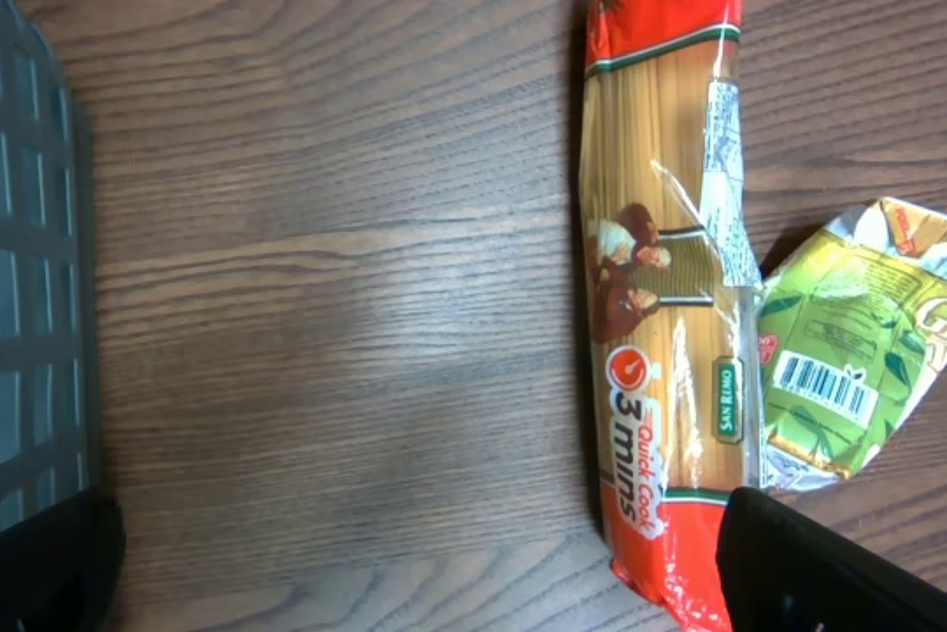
[INFO] the pasta packet at pixel [672, 265] distance (gripper tips): 6.8 inches
[INFO] lateral move to align with the green snack packet at pixel [861, 313]: right 7.4 inches
